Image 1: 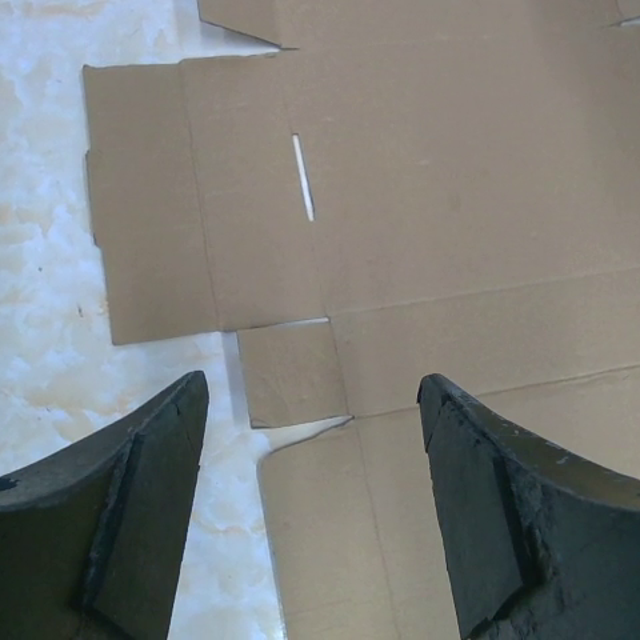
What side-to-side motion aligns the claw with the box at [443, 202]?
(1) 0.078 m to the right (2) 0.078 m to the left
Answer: 1
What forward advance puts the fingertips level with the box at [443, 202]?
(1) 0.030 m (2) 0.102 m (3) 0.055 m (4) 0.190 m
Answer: 4
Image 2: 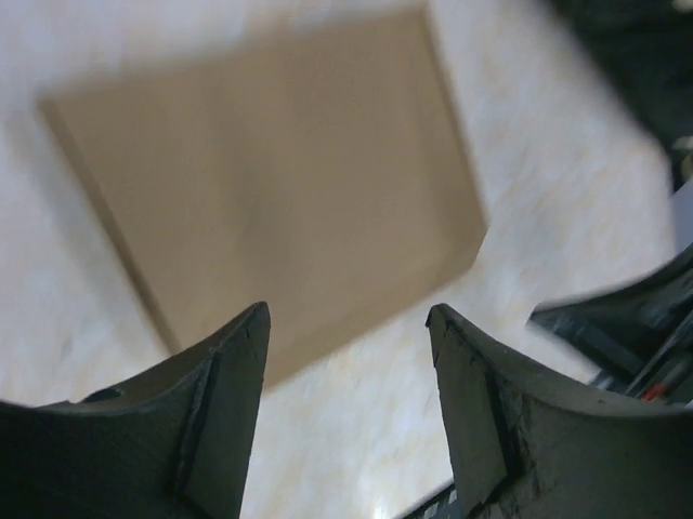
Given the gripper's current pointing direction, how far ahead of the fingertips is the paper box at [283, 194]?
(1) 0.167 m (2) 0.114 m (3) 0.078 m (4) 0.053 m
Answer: 1
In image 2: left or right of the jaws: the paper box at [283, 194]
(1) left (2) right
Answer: 1
